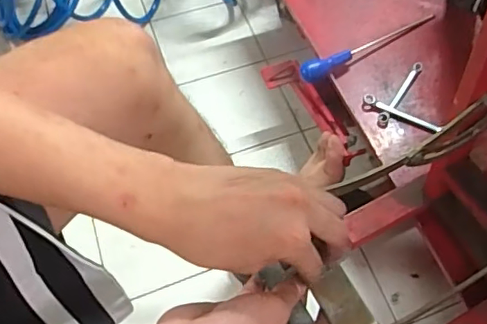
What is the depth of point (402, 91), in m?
0.849
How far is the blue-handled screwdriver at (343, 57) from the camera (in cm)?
88.3
